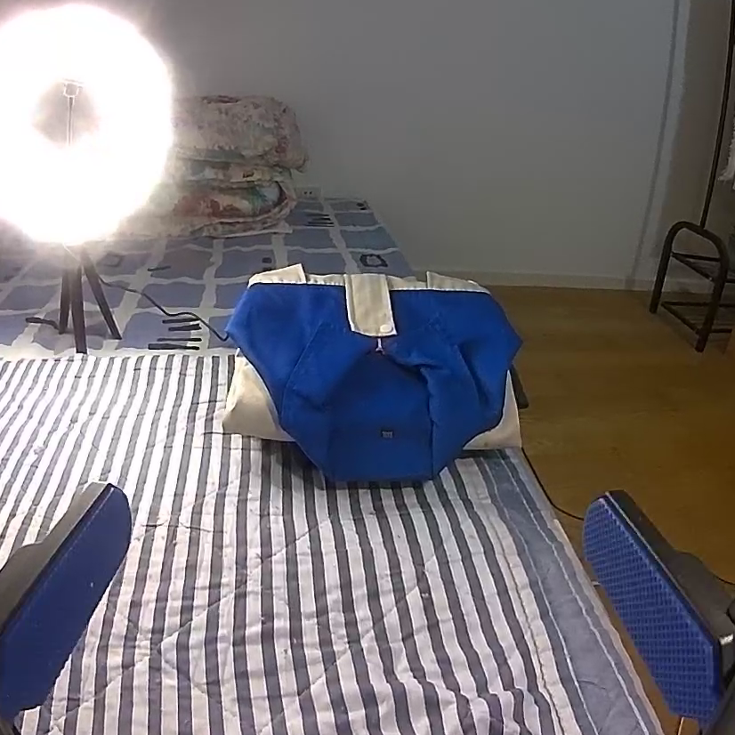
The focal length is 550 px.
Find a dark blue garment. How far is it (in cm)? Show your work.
Position in the image: (391, 408)
Opposite edges: (262, 379), (505, 391)
Apparent span = √((505 - 262)² + (391 - 379)²) = 243 px
Real span ≈ 25.9 cm
Distance from the camera = focal length × real span / apparent span = 550 × 25.9 / 243 = 58.6 cm
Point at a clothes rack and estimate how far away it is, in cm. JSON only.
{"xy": [716, 312], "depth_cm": 170.2}
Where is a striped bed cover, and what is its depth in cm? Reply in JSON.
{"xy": [410, 645], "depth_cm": 38.0}
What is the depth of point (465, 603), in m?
0.425
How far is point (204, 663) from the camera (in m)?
0.352
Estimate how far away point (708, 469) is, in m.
1.114
